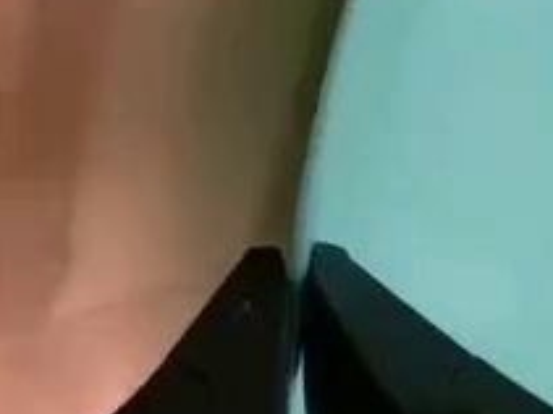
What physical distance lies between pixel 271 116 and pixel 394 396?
0.08m

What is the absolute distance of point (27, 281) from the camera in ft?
0.38

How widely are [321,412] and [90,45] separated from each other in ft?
0.17

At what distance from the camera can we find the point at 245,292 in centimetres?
9.2

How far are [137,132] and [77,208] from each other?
0.044 feet

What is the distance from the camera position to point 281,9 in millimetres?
127

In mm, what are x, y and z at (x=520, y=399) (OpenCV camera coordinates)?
(19, 15, 69)

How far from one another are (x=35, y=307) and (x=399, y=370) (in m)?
0.07

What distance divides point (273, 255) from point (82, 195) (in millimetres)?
29

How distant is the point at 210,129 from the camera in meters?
0.13

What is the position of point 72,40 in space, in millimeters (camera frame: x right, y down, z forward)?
(-25, -21, 102)

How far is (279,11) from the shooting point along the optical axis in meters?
0.13

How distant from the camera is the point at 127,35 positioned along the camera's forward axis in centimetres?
10.8

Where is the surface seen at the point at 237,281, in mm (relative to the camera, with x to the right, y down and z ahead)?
(-5, 8, 95)

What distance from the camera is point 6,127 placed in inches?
3.99

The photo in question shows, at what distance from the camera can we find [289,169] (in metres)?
0.15

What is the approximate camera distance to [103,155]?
0.12 meters

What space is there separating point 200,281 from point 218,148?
0.03 meters
